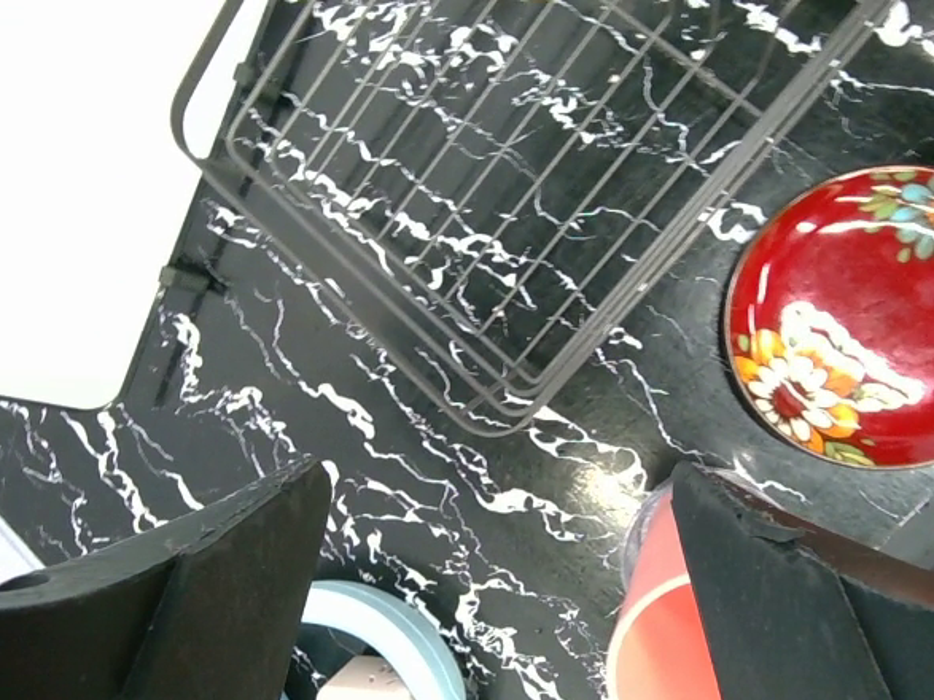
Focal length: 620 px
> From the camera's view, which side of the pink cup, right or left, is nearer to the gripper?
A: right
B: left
B: left
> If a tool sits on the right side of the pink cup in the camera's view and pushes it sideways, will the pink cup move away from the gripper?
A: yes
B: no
B: no
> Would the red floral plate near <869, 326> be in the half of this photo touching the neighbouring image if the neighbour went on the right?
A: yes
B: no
A: yes
